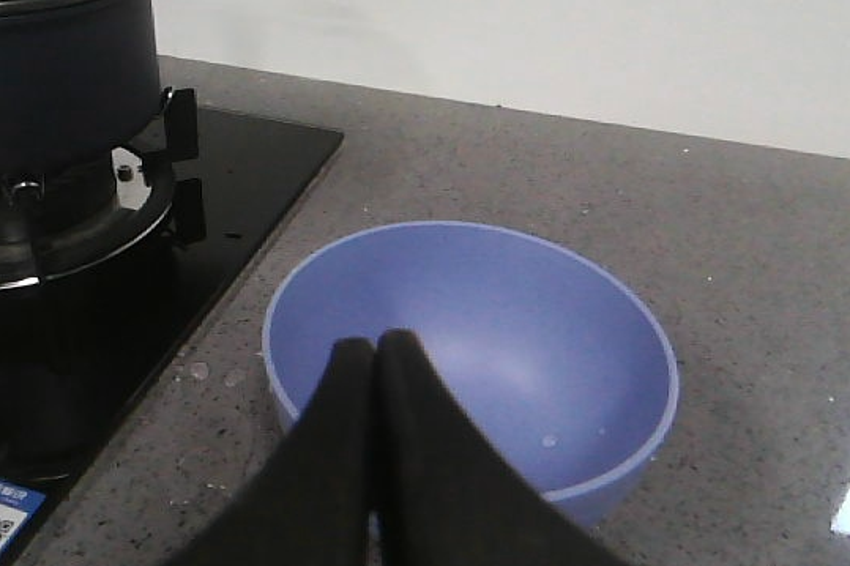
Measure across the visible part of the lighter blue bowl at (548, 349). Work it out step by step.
Physical size ~ 14.6 cm
Opposite edges: (279, 290), (672, 418)
Size in the image = sqrt((672 - 279)**2 + (418 - 290)**2) = 413 px
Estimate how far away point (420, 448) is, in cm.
8.2
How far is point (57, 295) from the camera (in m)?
0.400
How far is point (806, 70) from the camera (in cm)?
58.9
